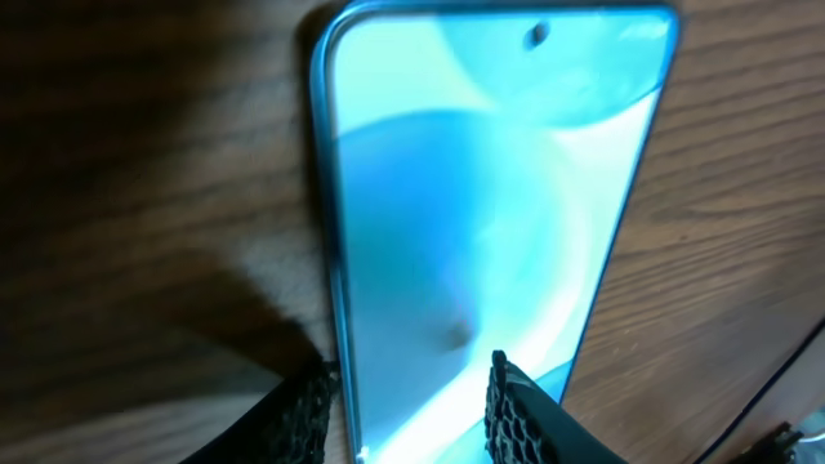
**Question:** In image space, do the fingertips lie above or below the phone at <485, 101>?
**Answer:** Below

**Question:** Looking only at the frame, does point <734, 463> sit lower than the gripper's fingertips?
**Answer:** Yes

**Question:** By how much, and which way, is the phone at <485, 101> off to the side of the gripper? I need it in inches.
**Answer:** Right: 0.5 inches

